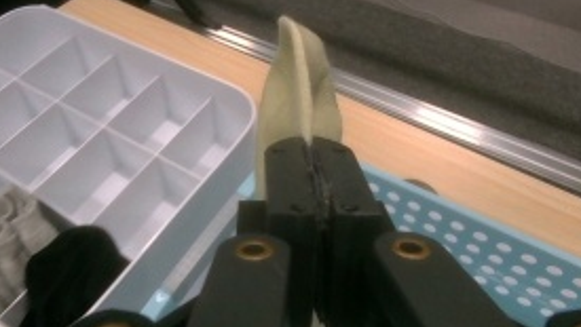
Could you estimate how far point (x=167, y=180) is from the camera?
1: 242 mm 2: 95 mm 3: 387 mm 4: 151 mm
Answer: 3
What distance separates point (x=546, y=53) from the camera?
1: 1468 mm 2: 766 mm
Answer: 1
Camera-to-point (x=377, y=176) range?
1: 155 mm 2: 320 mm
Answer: 2
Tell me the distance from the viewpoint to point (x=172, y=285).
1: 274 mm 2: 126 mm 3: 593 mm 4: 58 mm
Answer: 1
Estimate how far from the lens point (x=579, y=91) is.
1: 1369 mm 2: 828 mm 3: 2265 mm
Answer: 1
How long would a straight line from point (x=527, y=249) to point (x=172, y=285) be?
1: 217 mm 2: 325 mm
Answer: 1
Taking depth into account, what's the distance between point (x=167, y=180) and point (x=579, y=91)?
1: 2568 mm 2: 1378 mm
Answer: 2
